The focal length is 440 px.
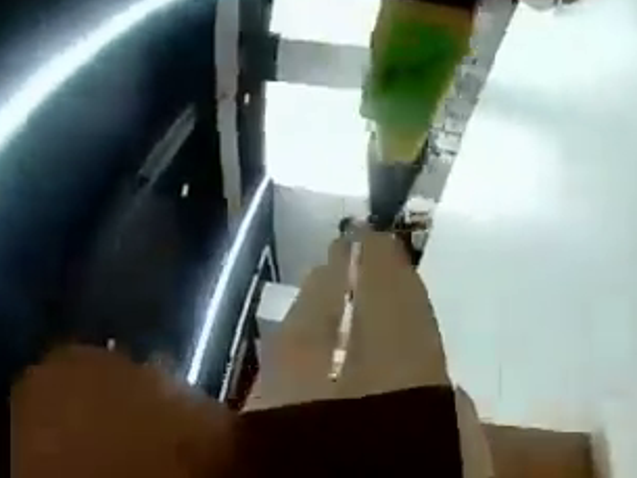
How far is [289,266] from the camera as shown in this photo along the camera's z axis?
596.8 centimetres

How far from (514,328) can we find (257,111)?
461.6cm

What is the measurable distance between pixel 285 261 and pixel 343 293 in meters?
5.778

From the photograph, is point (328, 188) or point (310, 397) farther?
point (328, 188)

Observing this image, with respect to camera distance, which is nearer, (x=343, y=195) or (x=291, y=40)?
(x=291, y=40)

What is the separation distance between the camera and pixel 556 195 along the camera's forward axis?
1.203 feet

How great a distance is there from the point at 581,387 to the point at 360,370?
194 mm

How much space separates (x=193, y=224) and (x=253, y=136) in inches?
51.51

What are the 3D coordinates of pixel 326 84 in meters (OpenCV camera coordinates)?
(-0.013, -1.603, 4.398)

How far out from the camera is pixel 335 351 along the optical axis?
160 mm

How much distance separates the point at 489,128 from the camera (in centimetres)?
72.7

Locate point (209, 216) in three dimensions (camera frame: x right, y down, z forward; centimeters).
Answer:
(-110.9, -27.8, 440.7)

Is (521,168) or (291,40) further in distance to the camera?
(291,40)

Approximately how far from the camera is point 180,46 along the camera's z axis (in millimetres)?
3127

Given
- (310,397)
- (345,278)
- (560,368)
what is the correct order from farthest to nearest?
1. (560,368)
2. (345,278)
3. (310,397)

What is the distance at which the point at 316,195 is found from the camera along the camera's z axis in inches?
206.84

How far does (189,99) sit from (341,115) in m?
1.705

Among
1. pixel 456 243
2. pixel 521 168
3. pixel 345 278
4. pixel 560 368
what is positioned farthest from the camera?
pixel 456 243

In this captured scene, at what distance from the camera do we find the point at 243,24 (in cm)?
387.2

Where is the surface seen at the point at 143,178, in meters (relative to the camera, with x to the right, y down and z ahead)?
(-1.317, -0.514, 3.090)

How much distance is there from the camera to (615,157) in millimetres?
269

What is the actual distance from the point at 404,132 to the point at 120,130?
9.917 feet

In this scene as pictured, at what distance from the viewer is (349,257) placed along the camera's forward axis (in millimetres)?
191
